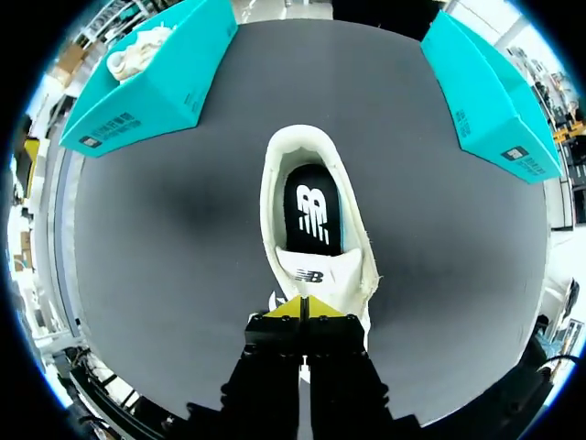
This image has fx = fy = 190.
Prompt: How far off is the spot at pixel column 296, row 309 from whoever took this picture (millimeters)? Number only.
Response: 88

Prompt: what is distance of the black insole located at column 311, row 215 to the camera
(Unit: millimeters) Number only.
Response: 192

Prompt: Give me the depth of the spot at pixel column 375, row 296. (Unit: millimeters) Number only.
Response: 225

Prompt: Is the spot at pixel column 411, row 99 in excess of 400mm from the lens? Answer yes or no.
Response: no

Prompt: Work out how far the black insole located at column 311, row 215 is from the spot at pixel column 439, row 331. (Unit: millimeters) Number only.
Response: 281

